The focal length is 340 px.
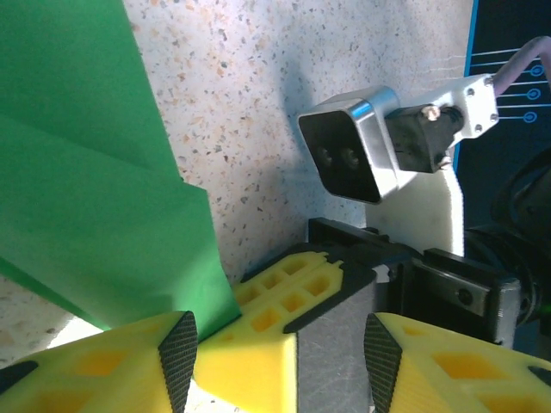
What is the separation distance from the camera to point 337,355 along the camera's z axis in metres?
0.12

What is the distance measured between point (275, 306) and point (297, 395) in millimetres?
30

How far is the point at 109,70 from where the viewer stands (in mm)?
92

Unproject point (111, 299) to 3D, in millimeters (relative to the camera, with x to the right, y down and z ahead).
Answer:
(-46, 26, 94)

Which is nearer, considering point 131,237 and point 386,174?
point 131,237

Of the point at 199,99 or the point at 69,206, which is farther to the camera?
the point at 199,99

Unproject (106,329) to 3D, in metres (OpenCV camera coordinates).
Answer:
(-0.051, 0.037, 0.100)

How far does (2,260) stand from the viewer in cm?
7.8

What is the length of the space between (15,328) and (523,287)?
201 millimetres

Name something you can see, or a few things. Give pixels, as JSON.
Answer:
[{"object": "paper", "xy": [87, 172]}]

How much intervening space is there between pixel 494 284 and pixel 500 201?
8.5 cm

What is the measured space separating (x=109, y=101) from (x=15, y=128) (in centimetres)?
2.5

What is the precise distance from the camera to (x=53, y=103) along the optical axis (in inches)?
3.26

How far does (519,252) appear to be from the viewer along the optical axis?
0.549 ft

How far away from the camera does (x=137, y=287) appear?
9.6 centimetres

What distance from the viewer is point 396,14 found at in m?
0.26

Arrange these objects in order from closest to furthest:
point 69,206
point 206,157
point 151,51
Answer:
point 69,206
point 151,51
point 206,157

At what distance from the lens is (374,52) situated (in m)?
0.24
